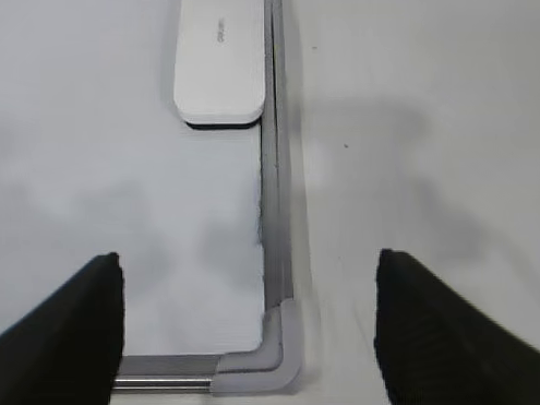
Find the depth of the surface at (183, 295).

About 30.9cm

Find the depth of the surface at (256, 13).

About 38.0cm

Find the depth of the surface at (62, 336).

About 8.5cm

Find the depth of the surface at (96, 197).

About 34.0cm

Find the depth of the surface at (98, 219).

About 33.2cm

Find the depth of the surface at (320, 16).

About 43.7cm

